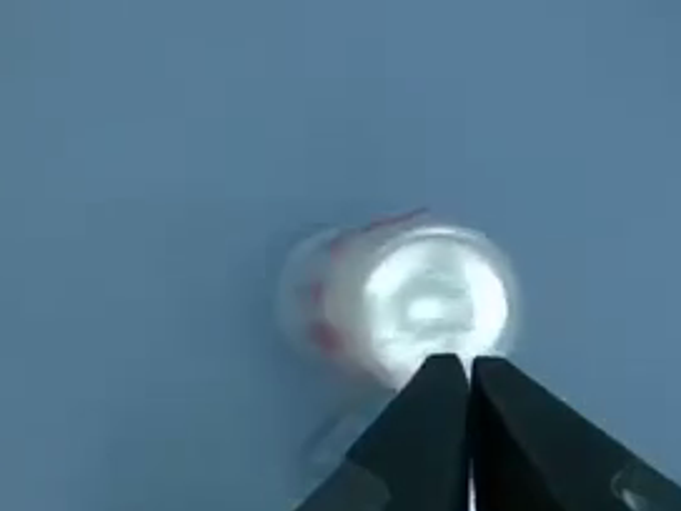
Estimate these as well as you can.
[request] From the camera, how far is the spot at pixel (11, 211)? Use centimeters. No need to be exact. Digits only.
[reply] 33
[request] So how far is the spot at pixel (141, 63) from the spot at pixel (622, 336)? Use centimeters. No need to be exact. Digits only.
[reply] 27
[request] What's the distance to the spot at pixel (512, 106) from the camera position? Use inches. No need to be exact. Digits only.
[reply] 16
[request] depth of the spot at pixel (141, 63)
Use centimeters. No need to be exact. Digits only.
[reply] 35
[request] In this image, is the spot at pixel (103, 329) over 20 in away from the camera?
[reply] No.
